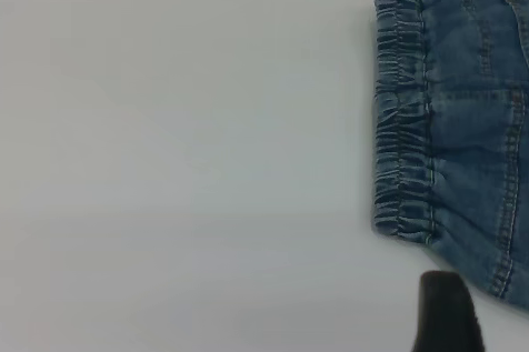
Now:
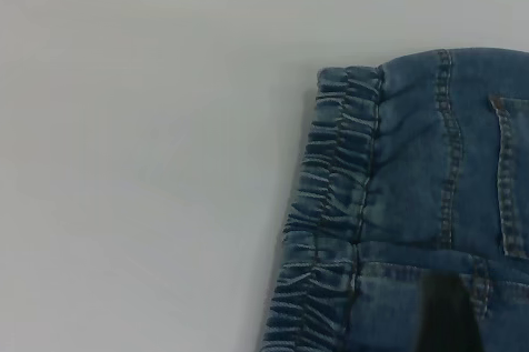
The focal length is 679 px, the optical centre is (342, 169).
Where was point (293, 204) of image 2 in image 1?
[377, 81]
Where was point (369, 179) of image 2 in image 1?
[425, 55]
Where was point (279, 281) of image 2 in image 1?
[378, 121]
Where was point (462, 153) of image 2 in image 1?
[490, 32]
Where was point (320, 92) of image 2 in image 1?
[378, 10]
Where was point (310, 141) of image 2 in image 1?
[379, 42]
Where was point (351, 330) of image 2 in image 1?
[434, 139]
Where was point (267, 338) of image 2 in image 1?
[378, 152]
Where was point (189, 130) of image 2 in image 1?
[297, 56]
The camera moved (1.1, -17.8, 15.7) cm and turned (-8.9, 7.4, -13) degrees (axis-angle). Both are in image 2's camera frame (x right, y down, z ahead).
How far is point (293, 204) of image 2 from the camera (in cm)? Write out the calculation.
In image 1: (377, 81)
Lens distortion: small
Without the rotation = (377, 81) rotated by (8.9, -7.4, 13) degrees = (321, -28)
Parallax in y = -28 − 204 = -232 px
Pixels from centre = -28 − 169 = -197 px
Depth = (focal length × move down − pixels from centre × move ahead) ÷ parallax = (679 × (-17.8) − (-197) × 15.7) ÷ (-232) = (-12086.2 − (-3092.9)) ÷ (-232) = -8993.3 ÷ (-232) = 38.8 cm
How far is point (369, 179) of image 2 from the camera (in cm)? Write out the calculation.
In image 1: (425, 55)
Lens distortion: small
Without the rotation = (425, 55) rotated by (8.9, -7.4, 13) degrees = (375, -42)
Parallax in y = -42 − 179 = -221 px
Pixels from centre = -42 − 169 = -211 px
Depth = (focal length × move down − pixels from centre × move ahead) ÷ parallax = (679 × (-17.8) − (-211) × 15.7) ÷ (-221) = (-12086.2 − (-3312.7)) ÷ (-221) = -8773.5 ÷ (-221) = 39.7 cm
